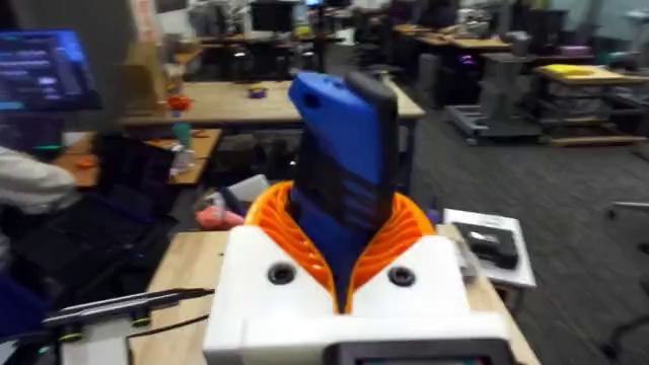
depth reading for pixel (528, 106): 4.78 m
extra depth of pixel (405, 114) over pixel (102, 206): 1.28 m
pixel (153, 57) camera distance: 2.22 m
camera range to pixel (240, 189): 1.25 m
Euclidean distance pixel (444, 80) to pixel (153, 57): 3.88 m
pixel (178, 240) depth (from camera): 1.00 m
